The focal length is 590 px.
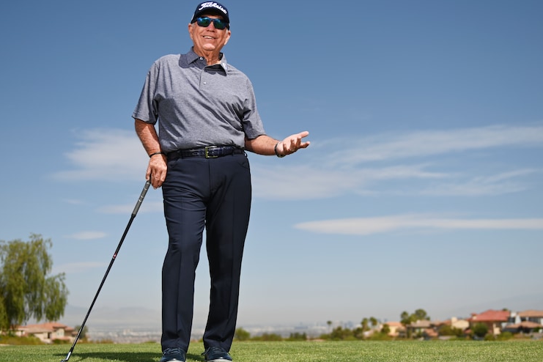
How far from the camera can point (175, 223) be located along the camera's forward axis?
4.36m

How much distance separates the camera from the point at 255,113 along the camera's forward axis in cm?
494

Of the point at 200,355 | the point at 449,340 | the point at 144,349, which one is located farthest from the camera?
the point at 449,340

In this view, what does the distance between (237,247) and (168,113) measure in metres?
1.16

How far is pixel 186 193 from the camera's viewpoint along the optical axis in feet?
14.4

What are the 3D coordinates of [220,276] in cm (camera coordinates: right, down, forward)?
(-39, 73, 459)

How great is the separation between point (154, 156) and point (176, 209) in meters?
0.47

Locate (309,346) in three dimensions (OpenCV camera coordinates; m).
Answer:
(0.44, 1.91, 6.85)

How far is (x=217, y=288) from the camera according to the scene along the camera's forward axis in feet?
15.1

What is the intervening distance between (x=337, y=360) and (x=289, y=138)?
174 centimetres

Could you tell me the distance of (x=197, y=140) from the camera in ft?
14.6

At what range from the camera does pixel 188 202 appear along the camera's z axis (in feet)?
14.4

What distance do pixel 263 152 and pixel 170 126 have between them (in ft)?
2.61

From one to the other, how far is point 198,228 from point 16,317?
3947cm

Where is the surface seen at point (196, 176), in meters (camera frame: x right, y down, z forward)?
(-0.56, -0.04, 4.39)

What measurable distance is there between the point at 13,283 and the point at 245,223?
38403 millimetres

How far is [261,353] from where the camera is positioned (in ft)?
18.0

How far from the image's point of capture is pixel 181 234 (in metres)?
4.33

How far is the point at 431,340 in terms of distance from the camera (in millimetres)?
8369

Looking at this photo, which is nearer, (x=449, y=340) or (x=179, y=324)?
(x=179, y=324)

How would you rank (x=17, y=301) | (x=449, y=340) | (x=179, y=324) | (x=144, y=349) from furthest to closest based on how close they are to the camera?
(x=17, y=301)
(x=449, y=340)
(x=144, y=349)
(x=179, y=324)

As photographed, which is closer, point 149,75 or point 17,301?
point 149,75

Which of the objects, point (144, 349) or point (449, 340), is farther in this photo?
point (449, 340)
